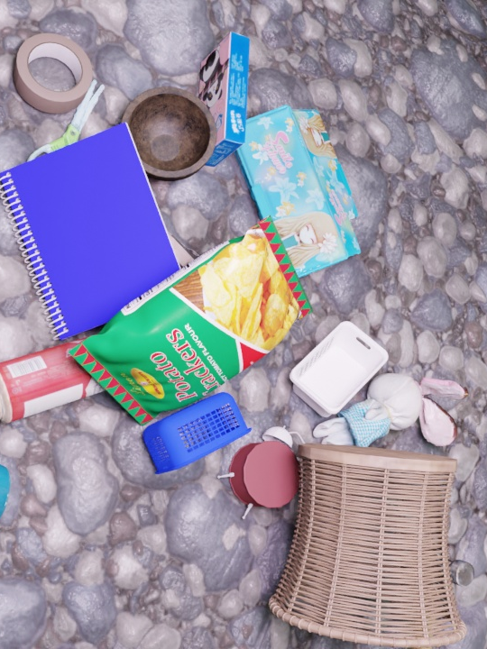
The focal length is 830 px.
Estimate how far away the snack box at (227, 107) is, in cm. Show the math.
Edges: (225, 36), (219, 163)
Real size ≈ 16.8 cm
Apparent size = sqrt((225 - 219)^2 + (163 - 36)^2) = 127 px
Depth = focal length * real size / apparent size = 830 * 16.8 / 127 = 109.8 cm
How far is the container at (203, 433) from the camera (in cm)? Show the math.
Edges: (149, 454), (239, 410)
Real size ≈ 12.1 cm
Apparent size = sqrt((239 - 149)^2 + (454 - 410)^2) = 100 px
Depth = focal length * real size / apparent size = 830 * 12.1 / 100 = 100.4 cm
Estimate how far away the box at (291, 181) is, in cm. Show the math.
Edges: (269, 110), (330, 266)
Real size ≈ 23.3 cm
Apparent size = sqrt((330 - 269)^2 + (266 - 110)^2) = 168 px
Depth = focal length * real size / apparent size = 830 * 23.3 / 168 = 115.1 cm
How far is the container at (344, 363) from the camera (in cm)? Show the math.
Edges: (369, 335), (304, 401)
Real size ≈ 12.5 cm
Apparent size = sqrt((369 - 304)^2 + (401 - 335)^2) = 93 px
Depth = focal length * real size / apparent size = 830 * 12.5 / 93 = 111.6 cm
